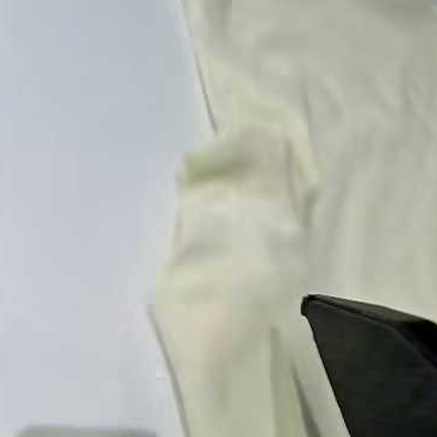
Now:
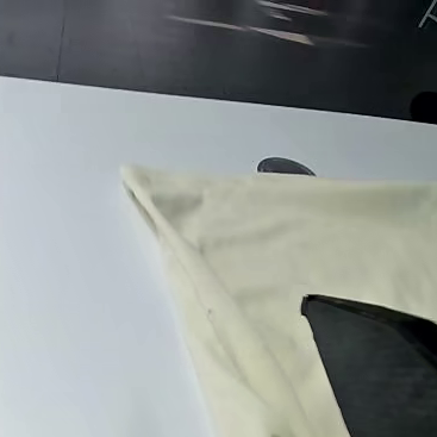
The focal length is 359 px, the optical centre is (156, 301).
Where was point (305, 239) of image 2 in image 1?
[334, 17]
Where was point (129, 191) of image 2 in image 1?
out of view
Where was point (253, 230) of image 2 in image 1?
out of view
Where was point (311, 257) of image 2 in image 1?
[339, 34]
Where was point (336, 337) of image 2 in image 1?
on the gripper
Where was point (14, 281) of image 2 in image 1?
out of view
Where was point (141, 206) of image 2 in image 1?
out of view
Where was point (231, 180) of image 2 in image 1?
out of view
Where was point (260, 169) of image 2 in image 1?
out of view
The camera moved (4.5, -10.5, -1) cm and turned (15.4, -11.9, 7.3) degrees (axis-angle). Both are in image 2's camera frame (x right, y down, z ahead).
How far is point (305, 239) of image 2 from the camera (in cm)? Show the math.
Same point in image 1: (334, 17)
Lens distortion: small
Corrected for the turn = (334, 17) rotated by (-15.4, 11.9, -7.3) degrees = (366, 105)
Parallax in y = 105 - 239 = -134 px
Pixels from centre = 105 - 301 = -196 px
Depth = (focal length * move down - pixels from centre * move ahead) / parallax = (359 * (-10.5) - (-196) * (-1)) / (-134) = (-3769.5 - 196) / (-134) = -3965.5 / (-134) = 29.6 cm
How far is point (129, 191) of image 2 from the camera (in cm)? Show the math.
Same point in image 1: out of view, so can't triangulate
Depth ≈ 29.9 cm
